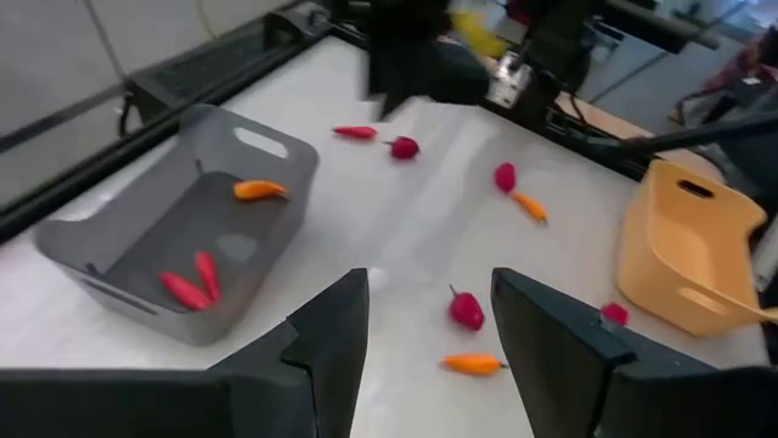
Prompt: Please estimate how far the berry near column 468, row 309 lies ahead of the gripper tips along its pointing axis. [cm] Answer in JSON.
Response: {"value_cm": 22.9}

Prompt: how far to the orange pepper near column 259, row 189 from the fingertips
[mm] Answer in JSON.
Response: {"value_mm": 349}

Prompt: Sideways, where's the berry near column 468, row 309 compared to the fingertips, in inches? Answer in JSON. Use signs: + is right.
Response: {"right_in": 2.4}

